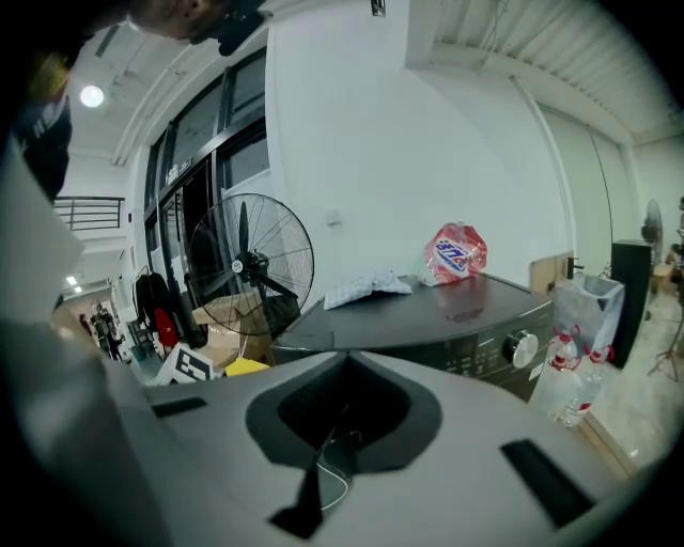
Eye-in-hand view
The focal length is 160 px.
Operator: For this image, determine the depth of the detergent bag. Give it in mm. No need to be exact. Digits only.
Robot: 450
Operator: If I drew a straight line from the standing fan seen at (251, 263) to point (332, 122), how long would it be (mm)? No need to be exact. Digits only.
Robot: 1077
